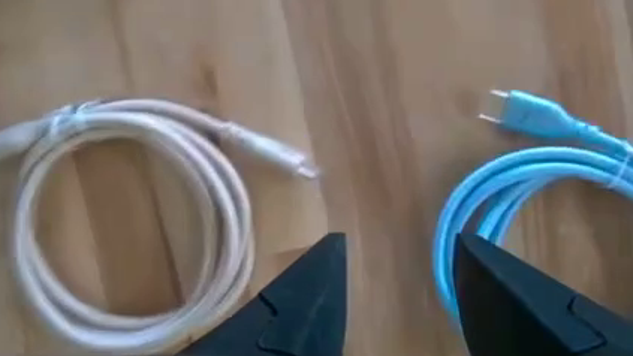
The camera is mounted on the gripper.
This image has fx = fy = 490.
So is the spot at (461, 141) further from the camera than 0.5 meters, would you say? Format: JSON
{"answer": false}
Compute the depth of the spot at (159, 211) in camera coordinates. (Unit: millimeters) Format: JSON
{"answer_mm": 285}
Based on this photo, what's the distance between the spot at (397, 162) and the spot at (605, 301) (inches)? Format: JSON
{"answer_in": 5.5}
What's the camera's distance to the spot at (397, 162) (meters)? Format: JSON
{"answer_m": 0.262}
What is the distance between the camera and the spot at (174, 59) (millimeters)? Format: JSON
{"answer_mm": 275}
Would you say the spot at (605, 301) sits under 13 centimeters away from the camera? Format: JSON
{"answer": false}
